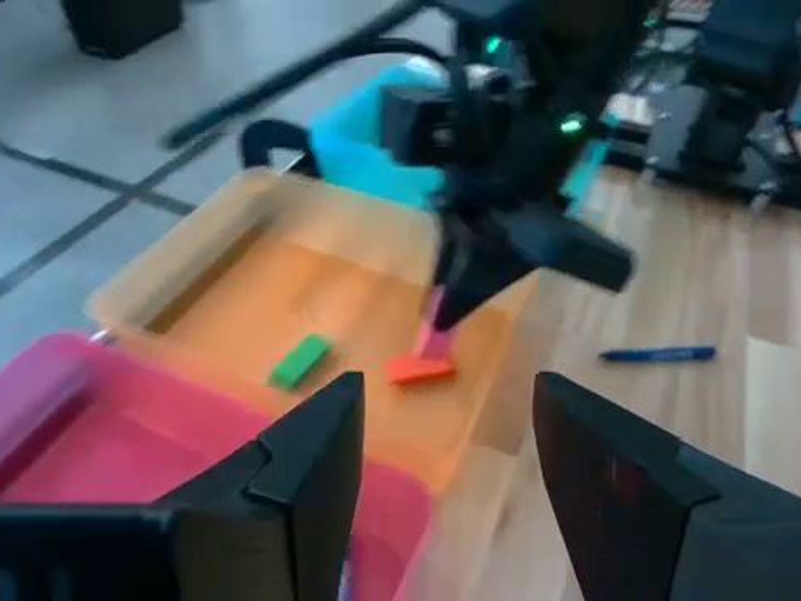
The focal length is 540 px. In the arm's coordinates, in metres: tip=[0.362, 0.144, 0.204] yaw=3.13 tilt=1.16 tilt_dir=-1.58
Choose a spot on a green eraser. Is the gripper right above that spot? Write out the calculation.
Green eraser: pixel (296, 366)
Spot straight below the gripper: below the picture
Offset right in the picture ≈ -0.089 m
Offset up in the picture ≈ 0.176 m
Picture right, in the arm's axes = (cos(yaw), sin(yaw)) = (cos(3.13), sin(3.13)) = (-1.000, 0.012)
Picture up, in the arm's axes = (-sin(yaw), cos(yaw)) = (-0.012, -1.000)
Move = offset right × picture right + offset up × picture up = -0.089 × (-1.000, 0.012) + 0.176 × (-0.012, -1.000) = (0.087, -0.177) m
New position = tip + move = (0.362, 0.144) + (0.087, -0.177) = (0.449, -0.033) m
Length of the move = √(0.087² + (-0.177)²) = 0.197 m
Lined up (within 0.02 m)? 0.197 ≥ 0.02, so no
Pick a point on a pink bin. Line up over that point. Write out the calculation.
Pink bin: pixel (84, 428)
Spot straight below the gripper: below the picture
Offset right in the picture ≈ -0.221 m
Offset up in the picture ≈ 0.130 m
Picture right, in the arm's axes = (cos(yaw), sin(yaw)) = (cos(3.13), sin(3.13)) = (-1.000, 0.012)
Picture up, in the arm's axes = (-sin(yaw), cos(yaw)) = (-0.012, -1.000)
Move = offset right × picture right + offset up × picture up = -0.221 × (-1.000, 0.012) + 0.130 × (-0.012, -1.000) = (0.219, -0.133) m
New position = tip + move = (0.362, 0.144) + (0.219, -0.133) = (0.581, 0.011) m
Length of the move = √(0.219² + (-0.133)²) = 0.256 m
Lined up to begin with (within 0.02 m)? 0.256 ≥ 0.02, so no
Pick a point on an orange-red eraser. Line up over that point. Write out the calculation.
Orange-red eraser: pixel (408, 368)
Spot straight below the gripper: below the picture
Offset right in the picture ≈ -0.012 m
Offset up in the picture ≈ 0.176 m
Picture right, in the arm's axes = (cos(yaw), sin(yaw)) = (cos(3.13), sin(3.13)) = (-1.000, 0.012)
Picture up, in the arm's axes = (-sin(yaw), cos(yaw)) = (-0.012, -1.000)
Move = offset right × picture right + offset up × picture up = -0.012 × (-1.000, 0.012) + 0.176 × (-0.012, -1.000) = (0.010, -0.176) m
New position = tip + move = (0.362, 0.144) + (0.010, -0.176) = (0.372, -0.032) m
Length of the move = √(0.010² + (-0.176)²) = 0.176 m
Lined up to begin with (within 0.02 m)? 0.176 ≥ 0.02, so no
